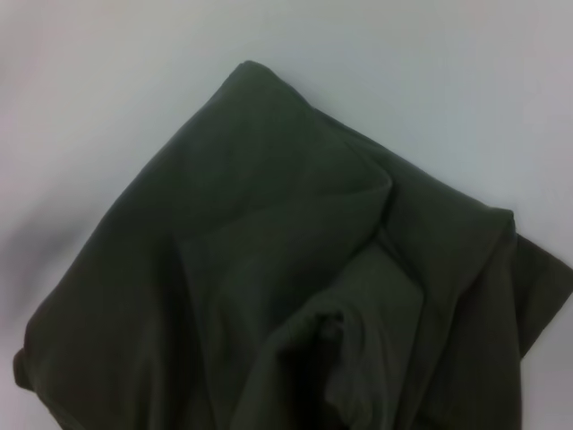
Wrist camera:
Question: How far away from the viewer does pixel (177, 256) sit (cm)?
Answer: 30.9

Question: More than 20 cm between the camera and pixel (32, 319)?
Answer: Yes

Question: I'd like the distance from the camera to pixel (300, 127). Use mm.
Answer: 313

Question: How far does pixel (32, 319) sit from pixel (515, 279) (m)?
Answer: 0.270

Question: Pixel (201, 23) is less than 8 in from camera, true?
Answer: No

